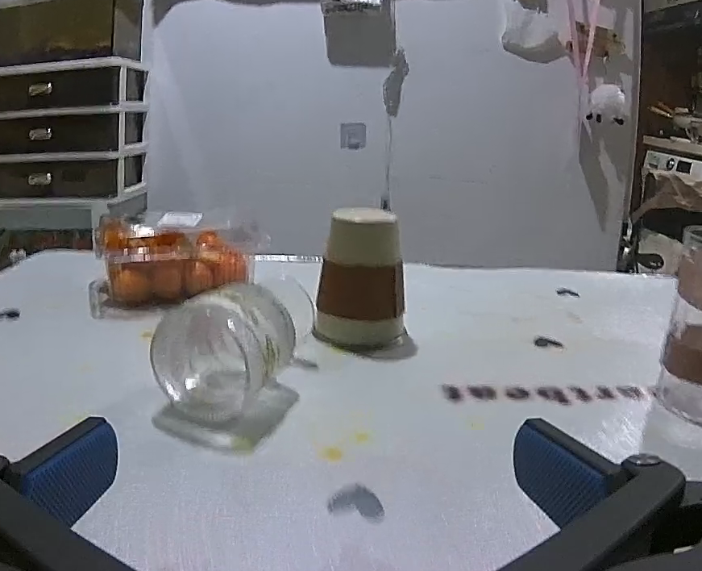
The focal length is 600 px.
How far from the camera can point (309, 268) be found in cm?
72.3

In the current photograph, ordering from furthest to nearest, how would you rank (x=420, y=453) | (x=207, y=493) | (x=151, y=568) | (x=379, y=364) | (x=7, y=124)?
(x=7, y=124) > (x=379, y=364) > (x=420, y=453) > (x=207, y=493) > (x=151, y=568)

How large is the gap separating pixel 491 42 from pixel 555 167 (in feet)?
1.044

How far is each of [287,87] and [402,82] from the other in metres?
0.253

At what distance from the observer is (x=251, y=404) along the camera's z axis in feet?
1.281

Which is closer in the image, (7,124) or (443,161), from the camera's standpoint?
(7,124)

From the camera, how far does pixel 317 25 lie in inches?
48.26

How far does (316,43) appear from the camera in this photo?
123.9 centimetres

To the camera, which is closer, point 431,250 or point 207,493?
point 207,493

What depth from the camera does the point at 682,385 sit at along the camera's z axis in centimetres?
38.3

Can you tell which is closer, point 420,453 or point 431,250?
point 420,453

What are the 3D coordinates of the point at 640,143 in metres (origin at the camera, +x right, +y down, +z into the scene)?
(1.726, -0.831, 3.215)

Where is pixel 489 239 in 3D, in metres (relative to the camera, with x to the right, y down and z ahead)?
(0.319, -0.106, 1.358)

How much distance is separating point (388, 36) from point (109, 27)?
592mm

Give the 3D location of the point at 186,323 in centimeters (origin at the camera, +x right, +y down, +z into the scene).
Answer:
(-10.0, 2.3, 35.8)

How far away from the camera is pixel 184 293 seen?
0.585m

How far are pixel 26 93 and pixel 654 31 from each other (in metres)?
3.341

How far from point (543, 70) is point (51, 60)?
1.060m

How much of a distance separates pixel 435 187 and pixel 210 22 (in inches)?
24.64

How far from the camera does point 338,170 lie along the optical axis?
132.2 centimetres

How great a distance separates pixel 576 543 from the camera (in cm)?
7.3

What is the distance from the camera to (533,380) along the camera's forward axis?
44.6cm

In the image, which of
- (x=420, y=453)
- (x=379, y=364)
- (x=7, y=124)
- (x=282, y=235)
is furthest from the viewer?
(x=282, y=235)
